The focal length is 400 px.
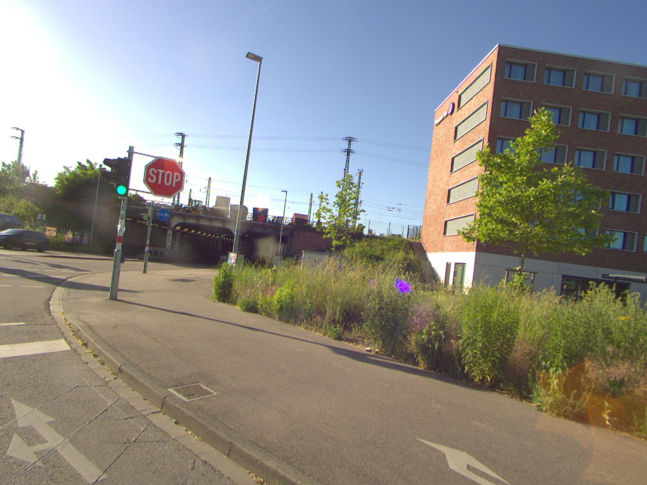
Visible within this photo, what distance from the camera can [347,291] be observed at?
26.5 ft

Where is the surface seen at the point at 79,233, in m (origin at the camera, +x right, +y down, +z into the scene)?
(-25.09, -0.93, 40.40)

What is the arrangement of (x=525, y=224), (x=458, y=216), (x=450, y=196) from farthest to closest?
1. (x=450, y=196)
2. (x=458, y=216)
3. (x=525, y=224)

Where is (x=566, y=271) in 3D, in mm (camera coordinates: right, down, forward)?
(19439, 2291, 32366)

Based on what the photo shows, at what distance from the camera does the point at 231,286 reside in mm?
10344

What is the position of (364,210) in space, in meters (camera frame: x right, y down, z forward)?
(1.99, -1.52, 19.76)

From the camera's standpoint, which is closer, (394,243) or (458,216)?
(458,216)

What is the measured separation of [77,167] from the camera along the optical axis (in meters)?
48.6

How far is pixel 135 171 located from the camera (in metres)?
9.38

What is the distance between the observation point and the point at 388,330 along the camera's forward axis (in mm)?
6049

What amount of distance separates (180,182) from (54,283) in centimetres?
537

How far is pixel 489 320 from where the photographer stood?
5287 millimetres

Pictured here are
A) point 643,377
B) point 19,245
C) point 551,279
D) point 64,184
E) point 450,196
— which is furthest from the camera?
point 64,184

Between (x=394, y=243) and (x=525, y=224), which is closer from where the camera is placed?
(x=525, y=224)

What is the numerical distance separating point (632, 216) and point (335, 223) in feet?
92.4

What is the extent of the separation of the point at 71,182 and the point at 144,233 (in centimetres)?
1188

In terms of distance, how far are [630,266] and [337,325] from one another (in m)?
35.1

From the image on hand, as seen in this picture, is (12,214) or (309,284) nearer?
(309,284)

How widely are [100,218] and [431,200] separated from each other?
37.7 metres

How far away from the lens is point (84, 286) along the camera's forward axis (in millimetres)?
11291

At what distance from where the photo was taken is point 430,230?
43975mm

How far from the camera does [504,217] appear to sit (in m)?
11.3

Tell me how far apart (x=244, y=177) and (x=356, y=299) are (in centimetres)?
885
